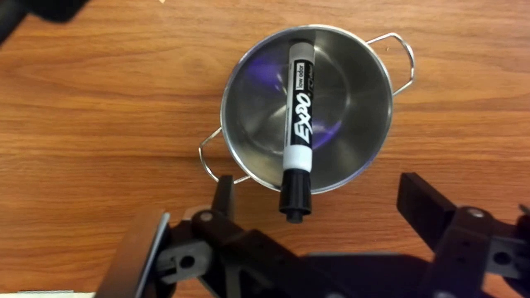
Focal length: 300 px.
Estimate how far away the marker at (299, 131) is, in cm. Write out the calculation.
Actual size: about 1.6 cm
Edges: (285, 131), (312, 132)
Size in the image = sqrt((312 - 285)^2 + (132 - 131)^2) = 27 px
Distance from the camera = focal length * actual size / size in the image = 300 * 1.6 / 27 = 17.8 cm
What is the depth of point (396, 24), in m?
0.227
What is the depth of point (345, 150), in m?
0.203
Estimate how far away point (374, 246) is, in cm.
27.8
